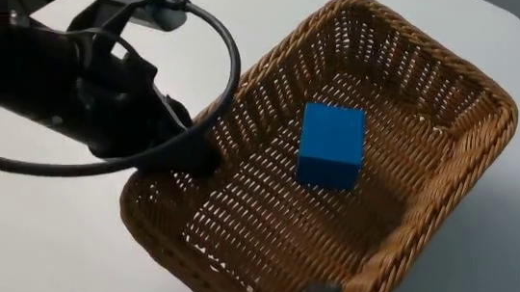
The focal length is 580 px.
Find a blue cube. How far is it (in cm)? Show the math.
Pixel: (332, 130)
Edge pixels: (325, 187), (337, 107)
Size in pixels = √((337 − 325)² + (187 − 107)²) = 81 px
Physical size ≈ 7.0 cm
Distance from the camera = focal length × physical size / size in pixels = 580 × 7.0 / 81 = 50.1 cm
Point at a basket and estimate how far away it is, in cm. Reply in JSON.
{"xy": [248, 236], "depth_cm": 49.4}
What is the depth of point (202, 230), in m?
0.489
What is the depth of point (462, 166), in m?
0.454
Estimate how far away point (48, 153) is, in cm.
63.3
